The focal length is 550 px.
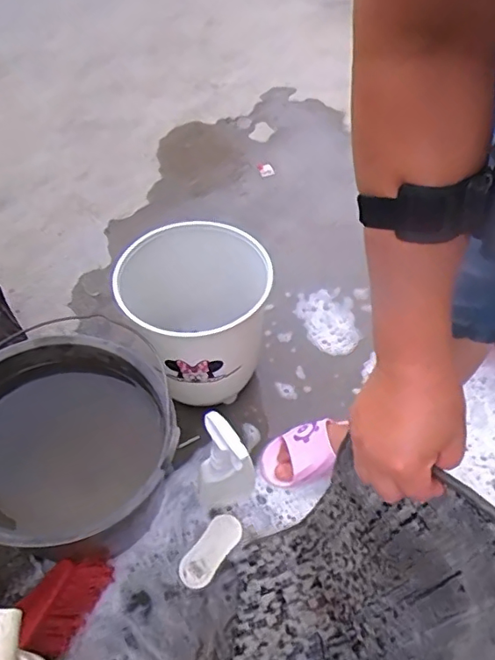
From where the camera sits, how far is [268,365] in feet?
3.39

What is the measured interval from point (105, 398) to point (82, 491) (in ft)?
0.62

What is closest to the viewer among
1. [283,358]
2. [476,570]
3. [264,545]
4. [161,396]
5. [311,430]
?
[476,570]

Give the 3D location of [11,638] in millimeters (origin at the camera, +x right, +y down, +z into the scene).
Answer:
(-234, 307, 542)

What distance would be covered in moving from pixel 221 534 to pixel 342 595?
19.7 centimetres

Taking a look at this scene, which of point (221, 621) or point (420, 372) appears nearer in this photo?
point (420, 372)

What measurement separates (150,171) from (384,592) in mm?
1145

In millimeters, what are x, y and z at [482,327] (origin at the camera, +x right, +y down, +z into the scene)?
(237, -3, 550)

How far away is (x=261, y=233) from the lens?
129.1 cm

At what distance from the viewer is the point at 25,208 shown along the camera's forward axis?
1.28 metres

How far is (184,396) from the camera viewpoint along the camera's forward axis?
0.95 metres

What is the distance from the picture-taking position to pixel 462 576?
0.48 metres

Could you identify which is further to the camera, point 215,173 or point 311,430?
point 215,173

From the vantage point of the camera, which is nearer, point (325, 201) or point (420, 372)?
point (420, 372)

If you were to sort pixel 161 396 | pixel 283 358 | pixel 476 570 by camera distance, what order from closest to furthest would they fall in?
pixel 476 570, pixel 161 396, pixel 283 358

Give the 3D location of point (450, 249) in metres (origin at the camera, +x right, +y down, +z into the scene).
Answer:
(0.129, -0.051, 0.345)

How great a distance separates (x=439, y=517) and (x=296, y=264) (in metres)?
0.82

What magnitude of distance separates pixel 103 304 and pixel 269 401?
407mm

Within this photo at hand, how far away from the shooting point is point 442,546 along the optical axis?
19.28 inches

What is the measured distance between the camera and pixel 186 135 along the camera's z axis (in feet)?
4.92

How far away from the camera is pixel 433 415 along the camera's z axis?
0.37 m

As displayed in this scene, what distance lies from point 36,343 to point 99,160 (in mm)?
795

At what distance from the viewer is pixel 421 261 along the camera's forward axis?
13.57 inches
